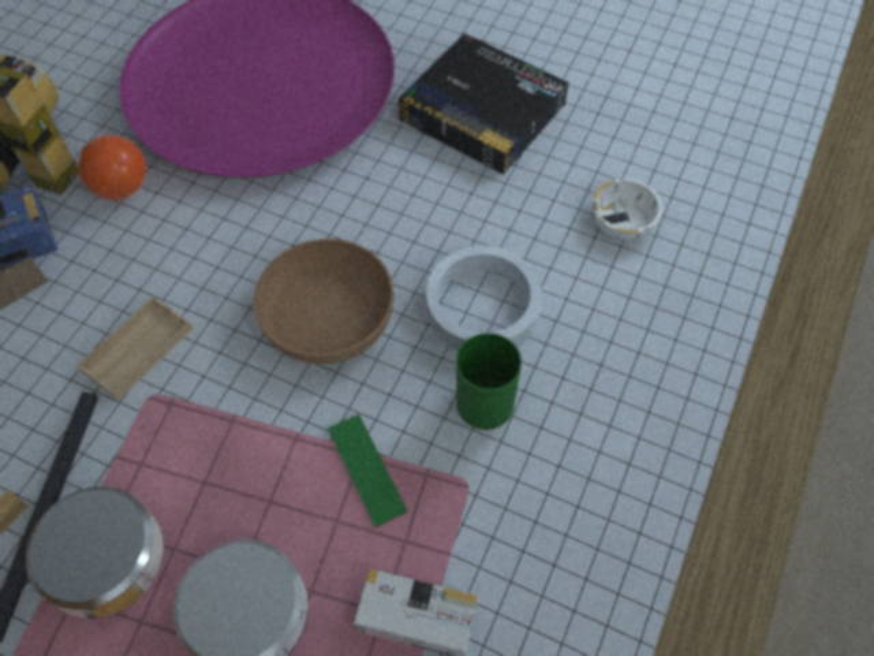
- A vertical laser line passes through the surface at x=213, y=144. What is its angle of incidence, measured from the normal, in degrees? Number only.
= 0
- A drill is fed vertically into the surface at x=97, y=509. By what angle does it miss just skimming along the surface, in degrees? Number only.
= 90
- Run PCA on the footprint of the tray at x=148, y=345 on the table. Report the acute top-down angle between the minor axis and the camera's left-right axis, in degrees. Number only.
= 38
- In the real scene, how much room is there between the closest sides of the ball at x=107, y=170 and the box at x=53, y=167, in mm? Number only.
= 19
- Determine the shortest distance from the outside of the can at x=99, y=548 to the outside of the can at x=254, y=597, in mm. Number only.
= 28
